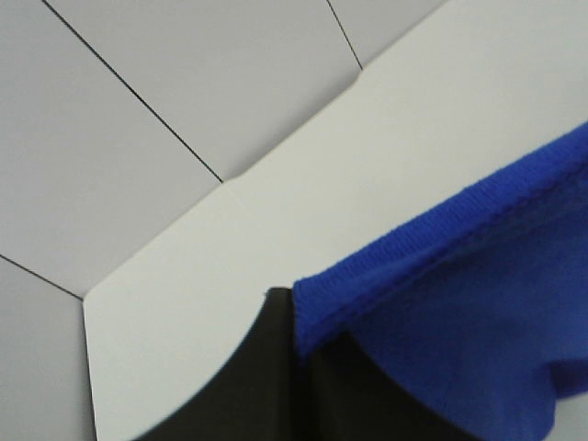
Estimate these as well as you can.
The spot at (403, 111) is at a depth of 31.5 inches.
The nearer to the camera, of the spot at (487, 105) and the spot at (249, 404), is the spot at (249, 404).
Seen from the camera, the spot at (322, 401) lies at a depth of 2.8 inches.
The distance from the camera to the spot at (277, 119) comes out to 35.2 inches.
